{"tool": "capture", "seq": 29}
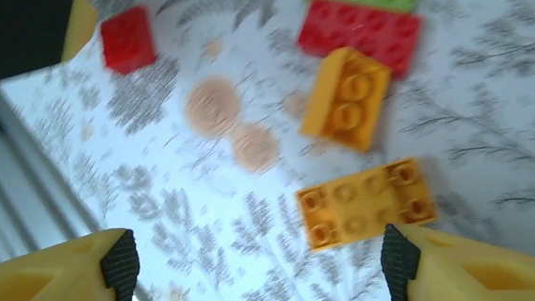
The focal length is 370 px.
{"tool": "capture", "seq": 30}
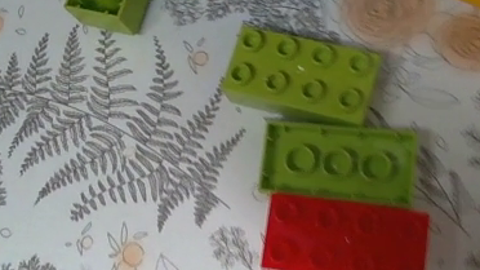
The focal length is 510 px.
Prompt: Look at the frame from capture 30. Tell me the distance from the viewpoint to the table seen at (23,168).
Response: 26 cm.

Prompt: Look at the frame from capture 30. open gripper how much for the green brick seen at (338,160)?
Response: 3 cm.

